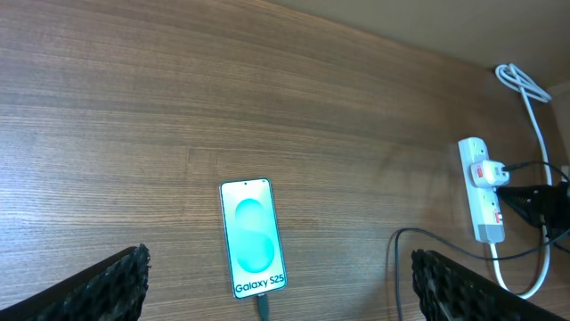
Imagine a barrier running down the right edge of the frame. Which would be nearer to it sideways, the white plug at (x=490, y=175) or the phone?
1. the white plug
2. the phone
1
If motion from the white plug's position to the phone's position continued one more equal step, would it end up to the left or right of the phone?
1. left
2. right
1
